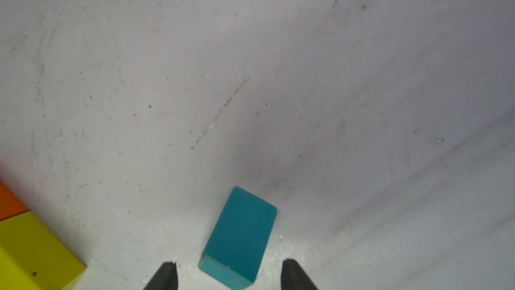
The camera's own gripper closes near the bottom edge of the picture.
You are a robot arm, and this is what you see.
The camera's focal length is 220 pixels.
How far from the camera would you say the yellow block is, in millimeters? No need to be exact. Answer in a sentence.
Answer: Relative to the camera, the yellow block sits at a depth of 138 millimeters.
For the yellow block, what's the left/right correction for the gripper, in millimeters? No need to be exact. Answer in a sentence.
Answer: The sideways correction needed to align the end effector with the yellow block is 131 millimeters left.
